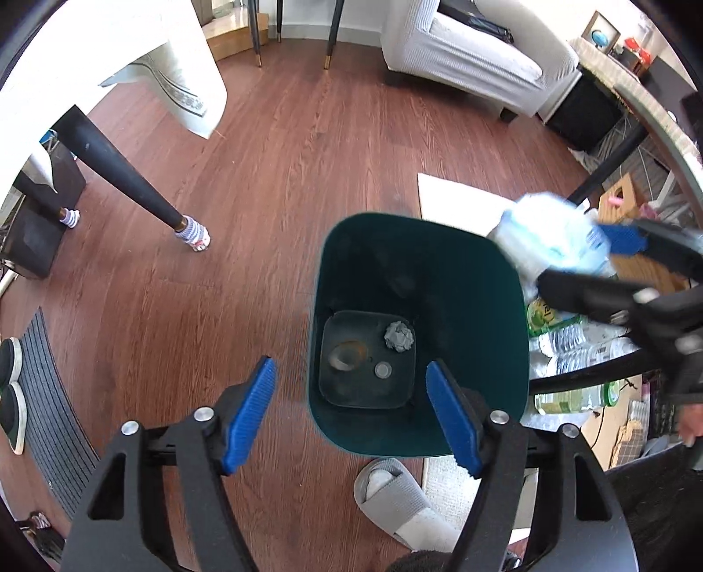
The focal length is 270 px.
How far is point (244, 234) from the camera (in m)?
0.540
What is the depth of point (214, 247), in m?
0.521
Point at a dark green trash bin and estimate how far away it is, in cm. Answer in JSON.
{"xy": [479, 352], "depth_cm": 31.8}
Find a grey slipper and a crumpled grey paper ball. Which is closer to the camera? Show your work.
Grey slipper: pixel (396, 497), depth ≈ 36.1 cm
Crumpled grey paper ball: pixel (399, 337), depth ≈ 47.4 cm
Compare the depths: 36.1 < 47.4
Closer: grey slipper
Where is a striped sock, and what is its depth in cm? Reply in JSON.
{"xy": [193, 234], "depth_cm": 46.4}
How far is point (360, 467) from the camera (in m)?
0.419
